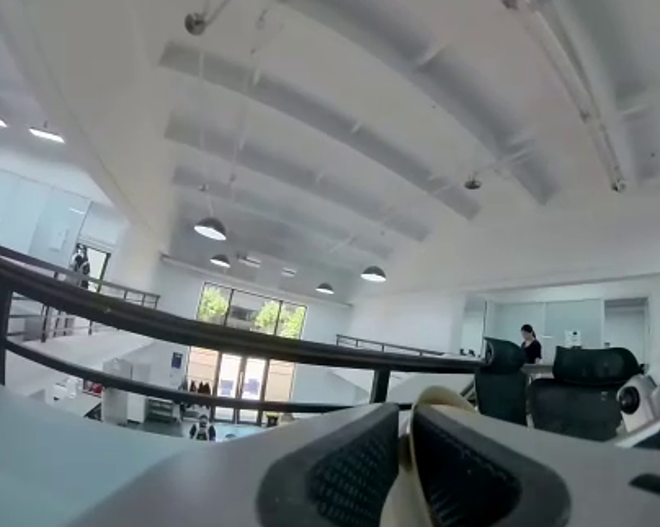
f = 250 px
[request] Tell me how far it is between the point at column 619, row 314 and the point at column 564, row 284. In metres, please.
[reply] 1.988 metres or so.
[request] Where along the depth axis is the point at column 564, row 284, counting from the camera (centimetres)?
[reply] Close to 231.2 centimetres.
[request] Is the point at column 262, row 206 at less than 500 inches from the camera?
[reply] Yes
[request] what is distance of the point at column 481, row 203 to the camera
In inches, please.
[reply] Around 150.2 inches.
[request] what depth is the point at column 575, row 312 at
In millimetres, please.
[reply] The camera is 3075 millimetres from the point at column 575, row 312.
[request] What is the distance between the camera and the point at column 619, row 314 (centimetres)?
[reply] 235.5 centimetres from the camera.
